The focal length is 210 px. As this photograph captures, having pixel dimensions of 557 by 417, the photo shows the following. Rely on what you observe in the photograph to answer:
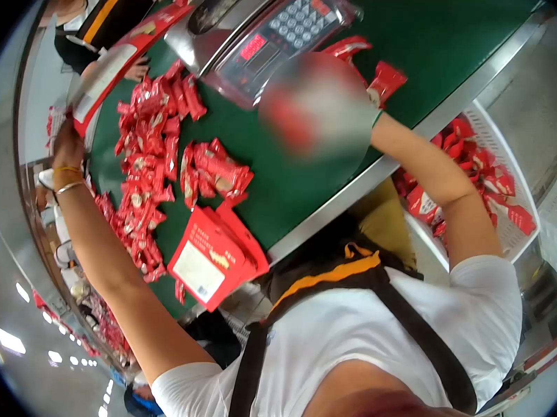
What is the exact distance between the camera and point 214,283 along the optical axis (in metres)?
0.61

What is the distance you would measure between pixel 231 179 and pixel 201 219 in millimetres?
187

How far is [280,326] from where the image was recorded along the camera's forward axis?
244 millimetres

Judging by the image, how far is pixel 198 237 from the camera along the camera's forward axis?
58.2cm

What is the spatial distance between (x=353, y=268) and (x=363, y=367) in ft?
0.50

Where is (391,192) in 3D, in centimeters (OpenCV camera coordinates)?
(30.0, -4.2, 51.3)

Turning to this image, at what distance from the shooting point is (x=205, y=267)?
0.61m

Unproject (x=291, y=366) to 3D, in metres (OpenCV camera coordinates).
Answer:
(0.011, 0.167, 0.179)

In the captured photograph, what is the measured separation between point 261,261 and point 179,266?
0.32m

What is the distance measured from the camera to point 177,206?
598 millimetres

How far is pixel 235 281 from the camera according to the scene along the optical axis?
0.58 metres

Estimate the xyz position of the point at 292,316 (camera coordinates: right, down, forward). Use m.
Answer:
(0.016, 0.139, 0.251)

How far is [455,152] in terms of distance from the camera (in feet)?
1.91

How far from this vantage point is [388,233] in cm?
50.0

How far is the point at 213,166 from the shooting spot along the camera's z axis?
44.5 cm

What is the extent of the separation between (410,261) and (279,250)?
0.35 meters
